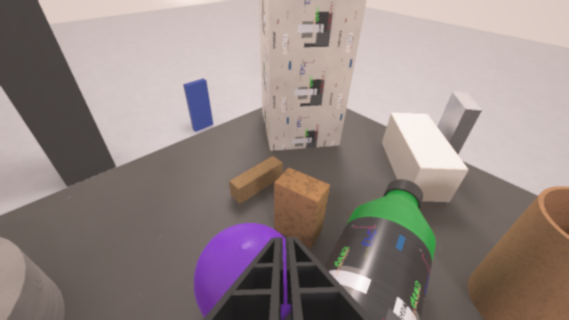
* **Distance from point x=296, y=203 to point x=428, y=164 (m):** 0.132
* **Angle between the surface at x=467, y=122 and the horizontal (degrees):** 90
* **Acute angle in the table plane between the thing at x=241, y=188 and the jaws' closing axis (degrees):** 43
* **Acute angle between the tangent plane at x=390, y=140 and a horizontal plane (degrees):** 90
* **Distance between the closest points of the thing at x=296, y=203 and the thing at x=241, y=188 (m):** 0.040
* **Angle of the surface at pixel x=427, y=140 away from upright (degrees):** 90
